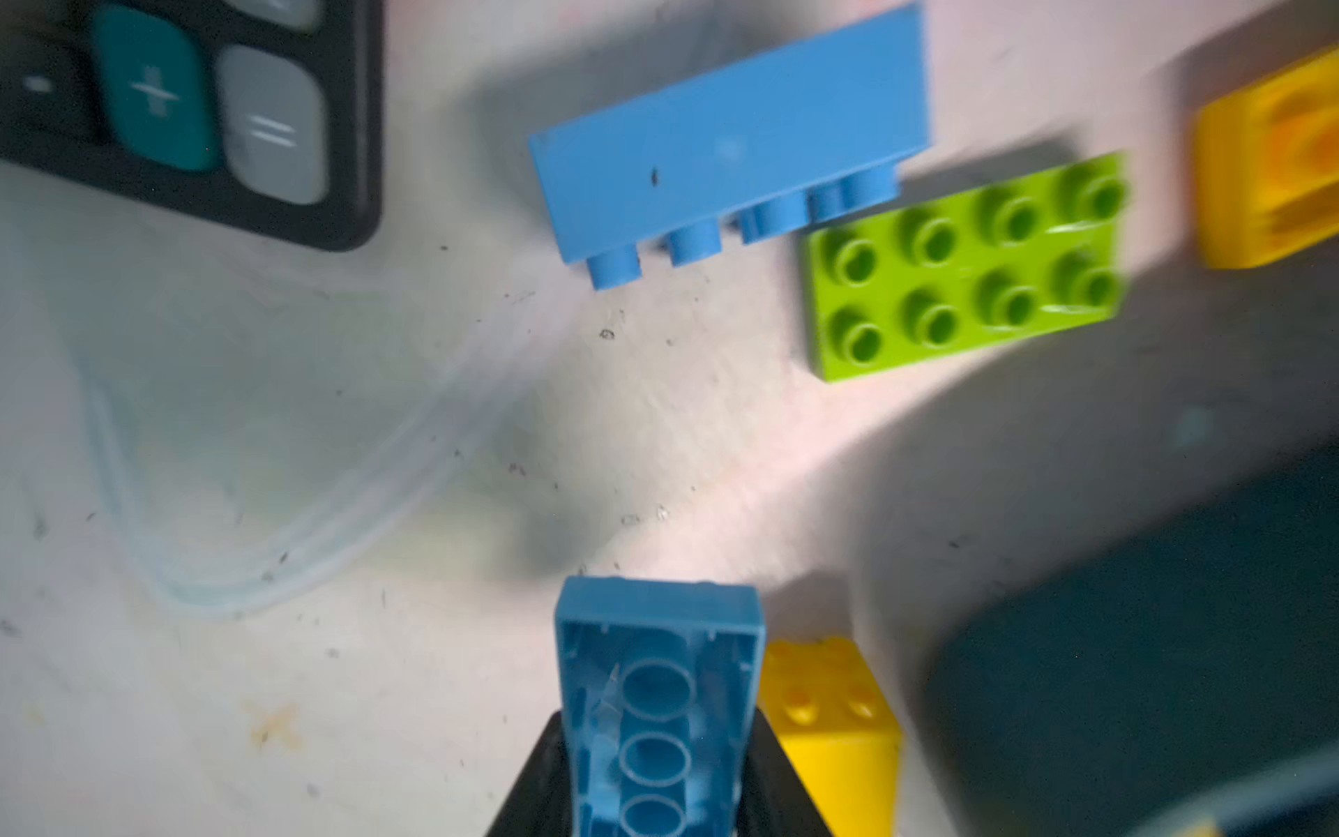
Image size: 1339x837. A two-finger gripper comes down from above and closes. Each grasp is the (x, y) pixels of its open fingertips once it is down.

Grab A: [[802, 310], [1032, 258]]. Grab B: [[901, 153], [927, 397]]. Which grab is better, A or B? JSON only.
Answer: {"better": "B", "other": "finger_hits_object"}

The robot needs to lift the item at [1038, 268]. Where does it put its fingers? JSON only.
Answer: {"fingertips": [[947, 130], [951, 397]]}

